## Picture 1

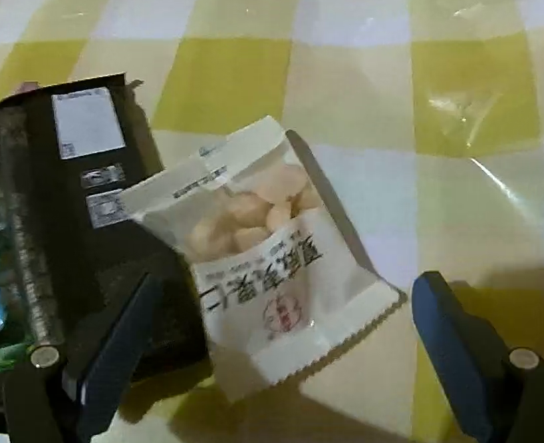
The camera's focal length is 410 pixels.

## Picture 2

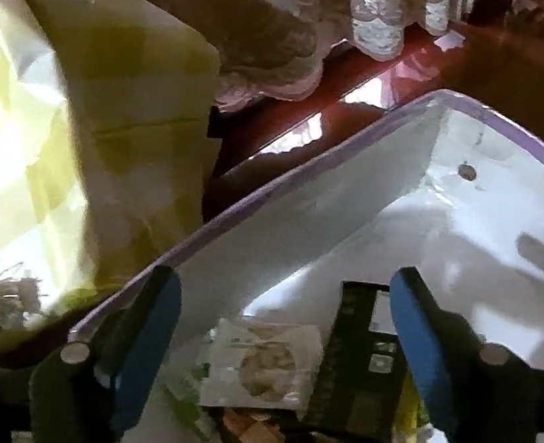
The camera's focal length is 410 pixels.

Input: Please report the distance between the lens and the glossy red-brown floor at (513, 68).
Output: 107.7 centimeters
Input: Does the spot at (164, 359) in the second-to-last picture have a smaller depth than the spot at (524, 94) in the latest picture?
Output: yep
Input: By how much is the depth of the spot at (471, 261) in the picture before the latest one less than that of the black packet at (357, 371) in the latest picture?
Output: 12.1 centimeters
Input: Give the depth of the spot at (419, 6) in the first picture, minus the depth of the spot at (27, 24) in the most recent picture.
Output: -6.5 centimeters
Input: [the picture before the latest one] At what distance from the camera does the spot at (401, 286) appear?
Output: 13.9 centimeters
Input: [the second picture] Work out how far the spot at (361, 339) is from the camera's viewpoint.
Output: 27.6 centimeters
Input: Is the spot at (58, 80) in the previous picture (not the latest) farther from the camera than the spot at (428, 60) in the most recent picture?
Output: nope
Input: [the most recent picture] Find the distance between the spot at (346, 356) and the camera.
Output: 27.0 centimeters
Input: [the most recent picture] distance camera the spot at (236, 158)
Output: 108.1 centimeters
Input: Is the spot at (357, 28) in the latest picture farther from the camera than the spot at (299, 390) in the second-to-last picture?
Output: yep
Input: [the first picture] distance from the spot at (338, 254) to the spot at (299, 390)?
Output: 4.7 centimeters
